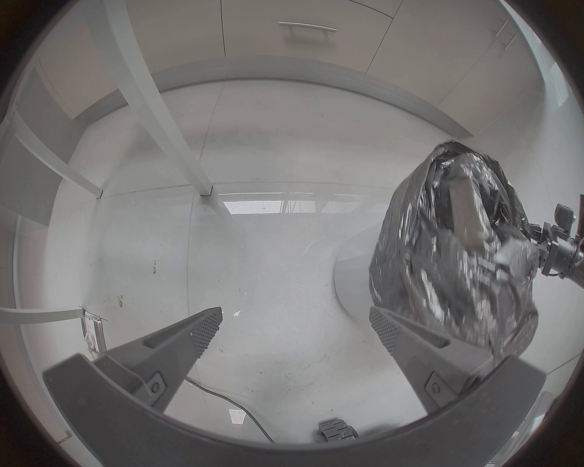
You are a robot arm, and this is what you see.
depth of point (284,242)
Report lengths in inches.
around 12.3 inches
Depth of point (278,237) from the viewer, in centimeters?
around 31.3 centimeters
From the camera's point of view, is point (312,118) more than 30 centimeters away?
yes
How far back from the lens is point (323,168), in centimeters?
around 36.7 centimeters
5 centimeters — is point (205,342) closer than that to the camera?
no
